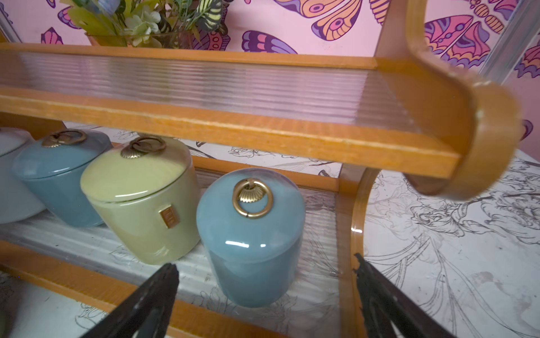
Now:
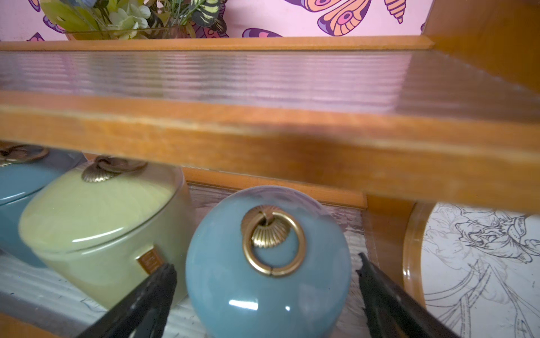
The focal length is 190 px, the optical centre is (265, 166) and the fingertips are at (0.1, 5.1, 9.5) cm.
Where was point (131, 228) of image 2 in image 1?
[156, 190]
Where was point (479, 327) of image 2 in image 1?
[410, 278]
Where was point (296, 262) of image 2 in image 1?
[265, 210]
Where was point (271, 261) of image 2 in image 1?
[250, 209]
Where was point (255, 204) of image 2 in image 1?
[244, 177]
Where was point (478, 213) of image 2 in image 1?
[431, 199]
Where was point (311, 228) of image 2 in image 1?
[278, 191]
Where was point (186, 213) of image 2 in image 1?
[193, 189]
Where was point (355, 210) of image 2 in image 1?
[329, 193]
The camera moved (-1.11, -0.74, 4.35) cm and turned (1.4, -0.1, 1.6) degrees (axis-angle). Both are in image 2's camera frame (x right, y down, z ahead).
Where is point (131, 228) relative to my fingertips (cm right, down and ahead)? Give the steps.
Same point in image 1: (156, 190)
Lens distortion: small
Corrected for the turn = (156, 190) rotated by (-1.4, 0.1, -1.6) degrees = (157, 198)
Shift in y = 198 - 228 = -30 px
Pixels from centre = 198 - 166 = 32 px
Depth = (focal length * move down - pixels from centre * move ahead) / shift = (190 * (-0.74) - 32 * 4.35) / (-30) = (-140.6 - 139.2) / (-30) = -279.8 / (-30) = 9.3 cm
Right of the camera = (x - centre x) * depth / focal length = (131 - 265) * 9.3 / 190 = -6.6 cm
Down from the camera = (y - centre y) * depth / focal length = (228 - 166) * 9.3 / 190 = 3.0 cm
Offset = (right, down, depth) - fingertips = (-6.6, 3.0, 9.3) - (0.1, 5.1, 9.5) = (-6.7, -2.1, -0.2) cm
Is that point where the fingertips would close? no
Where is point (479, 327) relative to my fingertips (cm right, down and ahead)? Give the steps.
Same point in image 1: (410, 278)
Lens distortion: small
Corrected for the turn = (410, 278) rotated by (-1.4, 0.1, -1.6) degrees = (416, 280)
Shift in x = 416 - 479 = -63 px
Pixels from centre = 416 - 265 = 151 px
Depth = (focal length * move right - pixels from centre * move ahead) / shift = (190 * (-1.11) - 151 * 4.35) / (-63) = (-210.9 - 656.85) / (-63) = -867.75 / (-63) = 13.8 cm
Right of the camera: about 15.6 cm
Down from the camera: about 10.9 cm
Offset = (right, down, depth) - fingertips = (15.6, 10.9, 13.8) - (0.1, 5.1, 9.5) = (15.5, 5.8, 4.3) cm
Is that point where the fingertips would close? no
